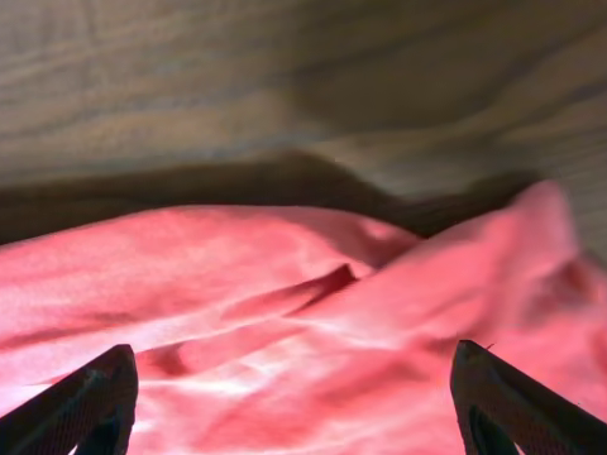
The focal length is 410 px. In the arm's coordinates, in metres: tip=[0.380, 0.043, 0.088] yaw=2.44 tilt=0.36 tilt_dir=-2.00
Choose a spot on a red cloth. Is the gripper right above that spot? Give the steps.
Red cloth: at (290, 311)
Going straight down, the gripper lands at: (310, 291)
Offset right in the image: about -0.009 m
Offset up in the image: about -0.009 m
Image right, in the arm's axes = (cos(yaw), sin(yaw)) = (cos(2.44), sin(2.44)) = (-0.764, 0.645)
Image up, in the arm's axes = (-sin(yaw), cos(yaw)) = (-0.645, -0.764)
Move = offset right * image right + offset up * image up = -0.009 * (-0.764, 0.645) + (-0.009) * (-0.645, -0.764) = (0.013, 0.001) m
New position = tip + move = (0.380, 0.043) + (0.013, 0.001) = (0.393, 0.044) m
Distance to move = sqrt(0.013^2 + 0.001^2) = 0.013 m
Lined up (within 0.02 m)? 0.013 < 0.02, so yes
